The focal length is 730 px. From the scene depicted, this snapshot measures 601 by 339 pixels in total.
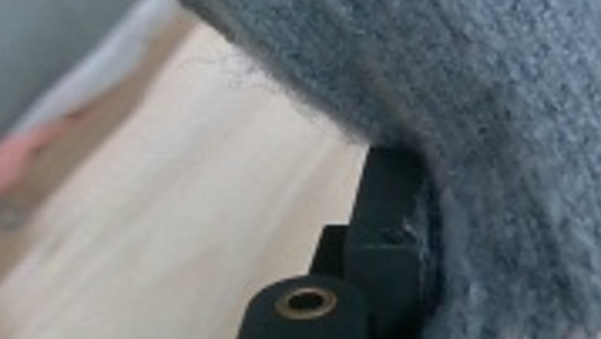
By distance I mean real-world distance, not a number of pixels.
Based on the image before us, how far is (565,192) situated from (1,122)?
0.665 ft

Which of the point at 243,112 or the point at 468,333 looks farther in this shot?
the point at 243,112

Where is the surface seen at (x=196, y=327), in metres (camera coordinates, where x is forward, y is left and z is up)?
(0.252, 0.032, -0.051)

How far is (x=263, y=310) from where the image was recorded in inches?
2.90

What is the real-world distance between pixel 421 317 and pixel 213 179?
192mm

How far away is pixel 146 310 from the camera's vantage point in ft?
0.83

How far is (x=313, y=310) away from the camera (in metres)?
0.07

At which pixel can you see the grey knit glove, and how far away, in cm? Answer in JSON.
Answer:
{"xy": [485, 41], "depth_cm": 7.8}

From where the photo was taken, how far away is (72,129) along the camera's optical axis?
0.27 meters

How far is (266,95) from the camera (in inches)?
10.87

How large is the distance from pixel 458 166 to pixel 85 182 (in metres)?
0.20

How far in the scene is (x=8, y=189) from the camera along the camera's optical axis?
0.27 m

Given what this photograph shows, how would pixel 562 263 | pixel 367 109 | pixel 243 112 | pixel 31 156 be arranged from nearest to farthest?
pixel 562 263 < pixel 367 109 < pixel 31 156 < pixel 243 112

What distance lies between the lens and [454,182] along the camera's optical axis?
0.273ft

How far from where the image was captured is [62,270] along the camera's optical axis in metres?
0.26

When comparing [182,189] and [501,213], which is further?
[182,189]

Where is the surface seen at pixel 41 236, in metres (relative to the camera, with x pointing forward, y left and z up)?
(0.260, 0.081, -0.021)

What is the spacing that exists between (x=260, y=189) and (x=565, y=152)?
19.5 centimetres
